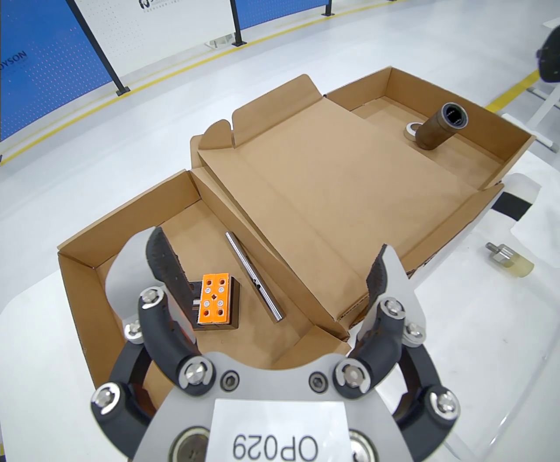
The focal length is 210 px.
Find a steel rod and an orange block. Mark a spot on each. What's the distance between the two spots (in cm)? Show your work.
Steel rod: pixel (254, 276), depth ~ 28.6 cm
Orange block: pixel (214, 299), depth ~ 23.7 cm
Gap in the image plane ~ 4.5 cm
Depth gap = 28.6 - 23.7 = 4.9 cm
Distance = sqrt(gap in the image plane**2 + depth gap**2) = sqrt(4.5**2 + 4.9**2) = 6.7 cm
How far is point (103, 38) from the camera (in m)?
1.813
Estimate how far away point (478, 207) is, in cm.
21.6
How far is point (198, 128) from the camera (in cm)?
168.3
